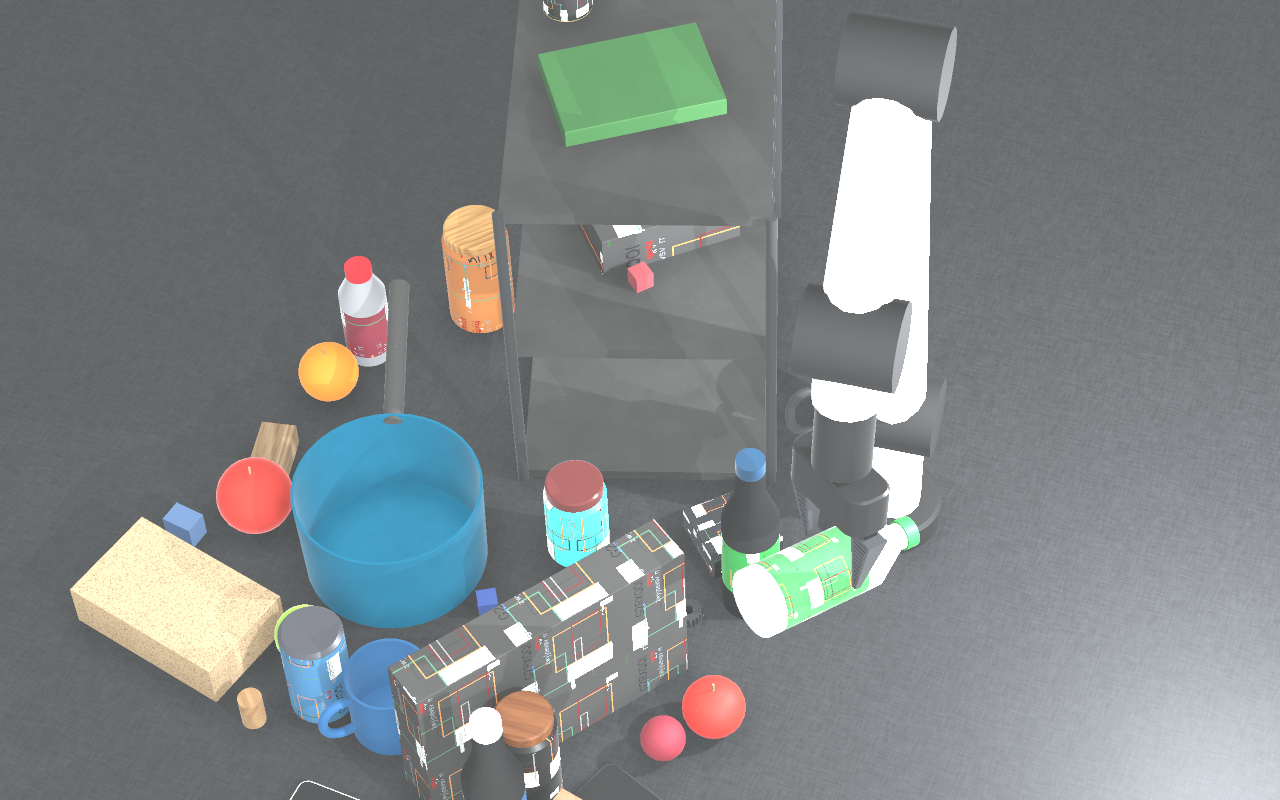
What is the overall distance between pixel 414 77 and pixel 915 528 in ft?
3.664

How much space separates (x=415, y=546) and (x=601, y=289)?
34.2 centimetres

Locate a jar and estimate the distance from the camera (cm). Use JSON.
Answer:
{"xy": [473, 269], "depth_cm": 326.9}

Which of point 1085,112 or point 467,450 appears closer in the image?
point 467,450

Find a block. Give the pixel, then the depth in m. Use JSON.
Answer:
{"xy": [185, 524], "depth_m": 3.158}

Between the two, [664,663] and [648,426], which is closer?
[664,663]

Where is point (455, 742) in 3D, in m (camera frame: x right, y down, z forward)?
(-0.179, 0.333, 2.884)

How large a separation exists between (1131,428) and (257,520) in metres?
0.953

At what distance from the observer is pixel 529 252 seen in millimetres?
3144

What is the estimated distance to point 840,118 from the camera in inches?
140.18

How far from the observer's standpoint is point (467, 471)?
314.0 centimetres

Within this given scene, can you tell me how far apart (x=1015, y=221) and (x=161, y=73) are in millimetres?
1063

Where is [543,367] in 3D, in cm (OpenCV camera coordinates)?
(-10.8, -3.6, 330.6)

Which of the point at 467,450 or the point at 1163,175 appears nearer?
the point at 467,450

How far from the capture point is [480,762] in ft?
9.104

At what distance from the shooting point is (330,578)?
3063 mm

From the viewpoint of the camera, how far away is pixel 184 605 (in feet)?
10.034

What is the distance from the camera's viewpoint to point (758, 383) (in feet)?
10.765

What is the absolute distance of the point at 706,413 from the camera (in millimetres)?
3256
